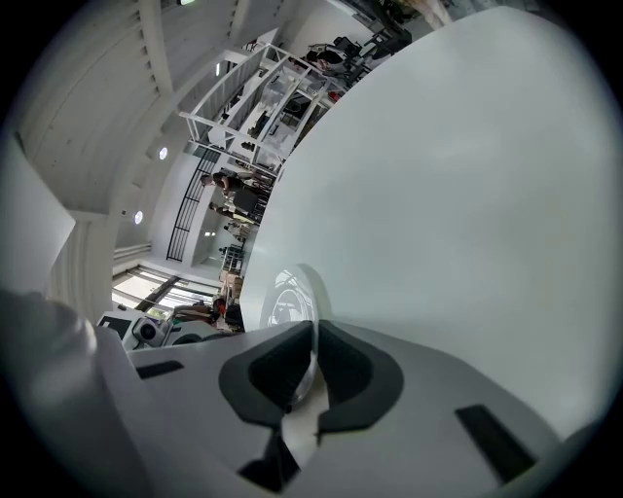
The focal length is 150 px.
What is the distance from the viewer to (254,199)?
281.5 cm

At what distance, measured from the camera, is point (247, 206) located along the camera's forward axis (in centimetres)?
275.6

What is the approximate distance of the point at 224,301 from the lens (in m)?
2.55

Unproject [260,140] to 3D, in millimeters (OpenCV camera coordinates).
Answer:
(-649, -1311, 1483)

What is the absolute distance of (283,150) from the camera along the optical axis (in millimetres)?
1704

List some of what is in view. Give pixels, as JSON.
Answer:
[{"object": "plate", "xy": [289, 300]}]

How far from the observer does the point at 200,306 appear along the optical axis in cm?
261.3

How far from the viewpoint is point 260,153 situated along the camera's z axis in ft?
5.95

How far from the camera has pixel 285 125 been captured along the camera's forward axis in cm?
160.4

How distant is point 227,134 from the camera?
144.5cm

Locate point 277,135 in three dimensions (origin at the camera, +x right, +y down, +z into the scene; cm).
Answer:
(-47.4, -148.4, 161.9)
